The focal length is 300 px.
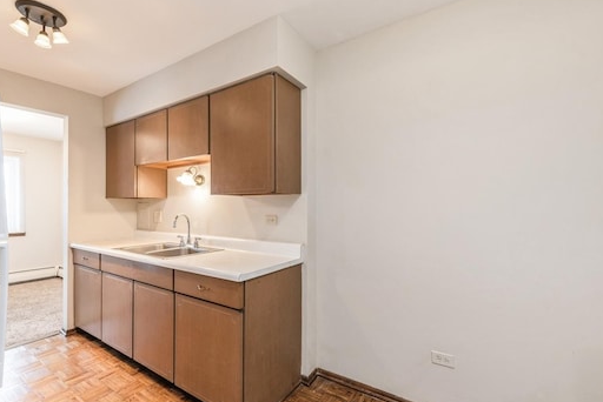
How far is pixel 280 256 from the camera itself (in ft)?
7.25

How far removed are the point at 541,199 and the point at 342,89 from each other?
135 cm

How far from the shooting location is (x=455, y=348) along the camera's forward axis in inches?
70.9

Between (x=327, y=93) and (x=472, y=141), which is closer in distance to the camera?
(x=472, y=141)

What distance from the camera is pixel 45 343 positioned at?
2.67 m

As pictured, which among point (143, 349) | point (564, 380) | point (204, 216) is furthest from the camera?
point (204, 216)

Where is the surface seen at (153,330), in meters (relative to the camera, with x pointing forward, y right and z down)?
(2.11, -1.05, 0.92)

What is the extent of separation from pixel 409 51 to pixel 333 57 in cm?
54

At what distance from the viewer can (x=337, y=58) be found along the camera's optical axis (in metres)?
2.22

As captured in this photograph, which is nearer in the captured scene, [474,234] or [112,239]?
[474,234]

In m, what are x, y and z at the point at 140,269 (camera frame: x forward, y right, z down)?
(2.20, -1.19, 0.51)

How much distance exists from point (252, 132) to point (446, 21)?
135cm

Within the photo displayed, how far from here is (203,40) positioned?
2140mm

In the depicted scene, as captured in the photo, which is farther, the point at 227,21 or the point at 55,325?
the point at 55,325

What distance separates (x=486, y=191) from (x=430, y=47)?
924 mm

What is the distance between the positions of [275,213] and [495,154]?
57.6 inches

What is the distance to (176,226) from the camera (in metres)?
3.03

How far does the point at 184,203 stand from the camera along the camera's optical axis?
2979 mm

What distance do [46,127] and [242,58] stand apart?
3794 mm

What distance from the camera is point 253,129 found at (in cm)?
202

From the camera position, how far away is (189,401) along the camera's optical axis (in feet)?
6.40

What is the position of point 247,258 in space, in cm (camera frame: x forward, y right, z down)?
(215, -39, 41)

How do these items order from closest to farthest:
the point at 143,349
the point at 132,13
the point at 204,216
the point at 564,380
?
1. the point at 564,380
2. the point at 132,13
3. the point at 143,349
4. the point at 204,216
